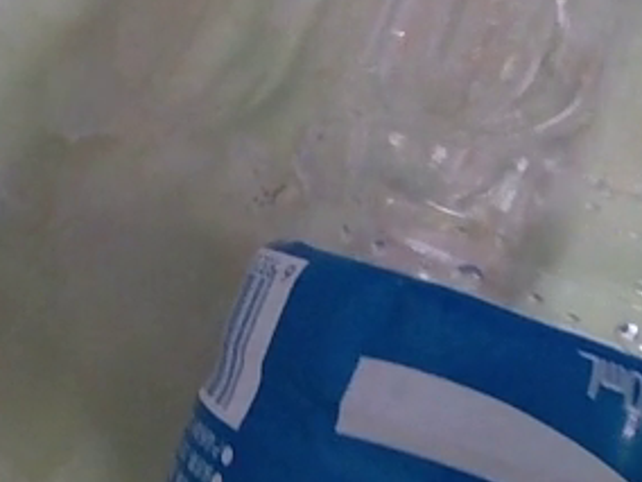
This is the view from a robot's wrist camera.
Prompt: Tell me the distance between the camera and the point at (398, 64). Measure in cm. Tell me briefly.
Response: Roughly 14.1 cm.

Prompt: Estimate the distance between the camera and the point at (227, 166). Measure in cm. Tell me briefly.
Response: Depth: 13.7 cm.

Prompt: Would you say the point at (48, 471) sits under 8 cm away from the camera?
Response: no

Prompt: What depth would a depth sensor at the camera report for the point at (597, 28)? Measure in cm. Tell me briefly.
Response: 14.6 cm or so.

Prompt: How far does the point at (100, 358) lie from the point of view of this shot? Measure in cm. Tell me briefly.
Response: Close to 13.4 cm.

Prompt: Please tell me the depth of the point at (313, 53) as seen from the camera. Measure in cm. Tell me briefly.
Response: It's about 13.9 cm away.

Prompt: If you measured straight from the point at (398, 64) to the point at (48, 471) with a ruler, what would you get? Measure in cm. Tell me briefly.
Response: Just about 8.0 cm.

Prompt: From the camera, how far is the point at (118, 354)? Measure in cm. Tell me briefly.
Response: Close to 13.4 cm.

